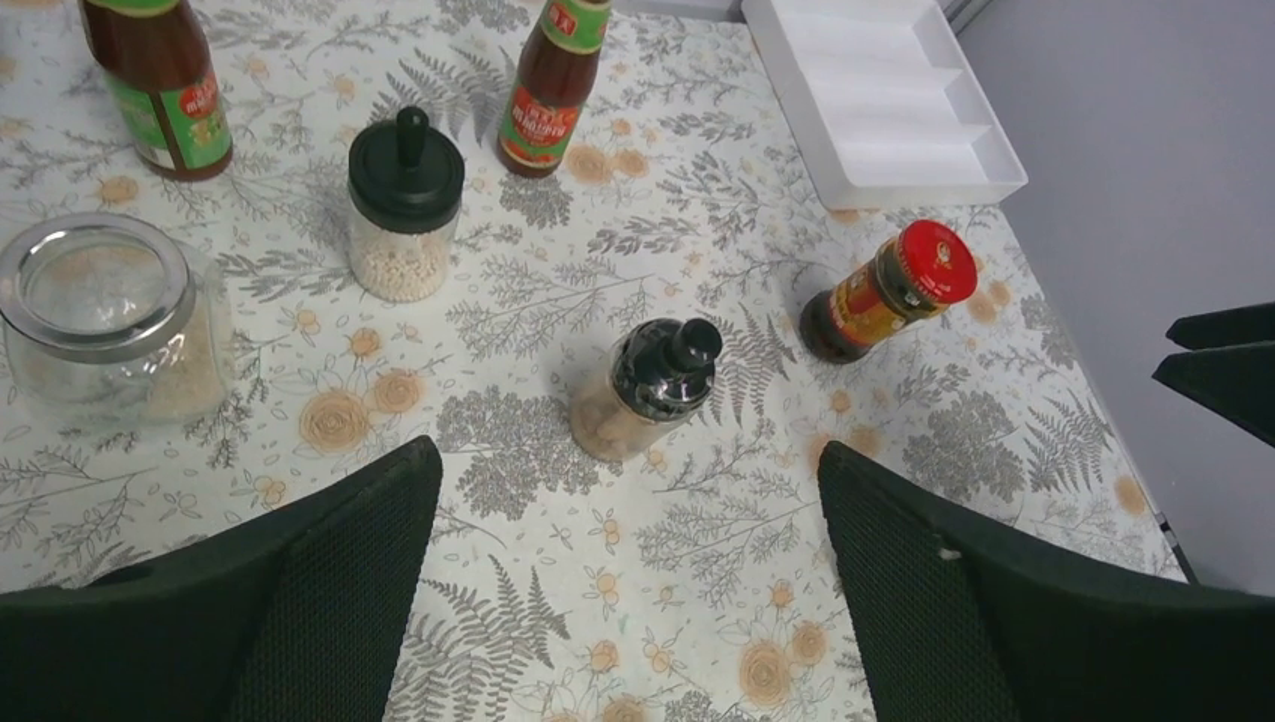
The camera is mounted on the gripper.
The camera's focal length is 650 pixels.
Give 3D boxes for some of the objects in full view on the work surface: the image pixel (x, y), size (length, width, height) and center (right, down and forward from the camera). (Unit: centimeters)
glass shaker bottle: [406, 178]; [5.7, 5.6, 14.0]; [-13.9, -8.6, 38.5] cm
glass shaker bottle: [659, 375]; [5.6, 5.0, 14.4]; [-0.2, 2.2, 39.5] cm
clear glass jar: [393, 266]; [5.9, 2.3, 7.9]; [-14.8, -6.1, 40.6] cm
clear glass jar: [600, 421]; [5.9, 2.3, 8.0]; [-1.8, 4.3, 41.6] cm

